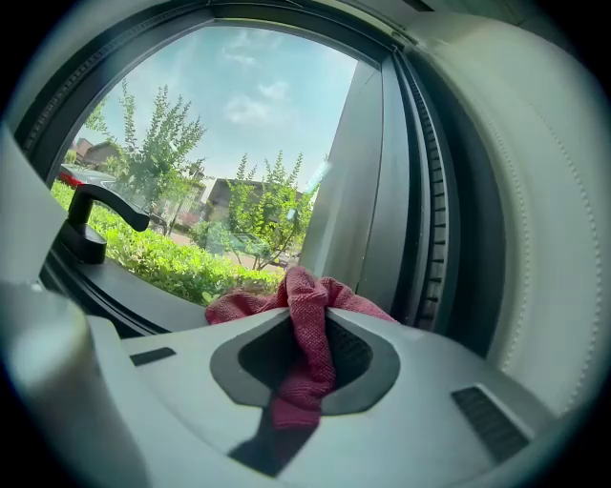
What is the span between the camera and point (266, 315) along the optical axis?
0.086m

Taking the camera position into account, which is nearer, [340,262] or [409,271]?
[409,271]

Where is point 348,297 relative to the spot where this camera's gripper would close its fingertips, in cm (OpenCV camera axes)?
(3.8, -0.5, 0.3)

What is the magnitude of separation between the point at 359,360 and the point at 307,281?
6.1 centimetres

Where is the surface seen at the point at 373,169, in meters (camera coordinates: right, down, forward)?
(0.100, -0.109, 0.203)

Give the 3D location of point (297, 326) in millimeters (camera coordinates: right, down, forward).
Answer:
(-8, 57, 85)

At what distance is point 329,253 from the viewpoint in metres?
0.278

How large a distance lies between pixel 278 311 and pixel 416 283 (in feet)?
0.362

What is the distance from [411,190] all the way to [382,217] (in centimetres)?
4.3

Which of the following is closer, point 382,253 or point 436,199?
point 436,199

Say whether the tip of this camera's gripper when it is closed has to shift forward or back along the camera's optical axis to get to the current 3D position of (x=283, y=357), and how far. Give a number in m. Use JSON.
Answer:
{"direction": "back", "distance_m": 0.028}

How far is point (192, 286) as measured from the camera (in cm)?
39.0

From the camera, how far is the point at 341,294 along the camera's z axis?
109 mm

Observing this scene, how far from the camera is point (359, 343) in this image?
0.063 m

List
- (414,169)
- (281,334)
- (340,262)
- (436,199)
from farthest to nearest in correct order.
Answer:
1. (340,262)
2. (414,169)
3. (436,199)
4. (281,334)

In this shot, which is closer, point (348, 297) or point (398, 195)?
point (348, 297)

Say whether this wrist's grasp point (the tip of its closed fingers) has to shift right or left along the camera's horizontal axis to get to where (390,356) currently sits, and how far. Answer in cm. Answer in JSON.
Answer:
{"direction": "right", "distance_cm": 4.0}

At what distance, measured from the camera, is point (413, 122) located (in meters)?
0.134

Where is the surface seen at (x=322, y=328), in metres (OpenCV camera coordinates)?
(0.008, 0.059, 0.085)

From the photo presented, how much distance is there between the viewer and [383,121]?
20.0 cm

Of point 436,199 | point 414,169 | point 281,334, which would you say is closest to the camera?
point 281,334

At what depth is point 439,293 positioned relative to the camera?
81mm

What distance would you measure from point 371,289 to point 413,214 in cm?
8.2

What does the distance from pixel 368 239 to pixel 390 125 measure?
0.185 m

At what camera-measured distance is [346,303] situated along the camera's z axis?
106 millimetres

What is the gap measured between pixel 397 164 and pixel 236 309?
0.227 metres

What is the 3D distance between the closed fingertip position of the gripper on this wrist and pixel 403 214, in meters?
0.123
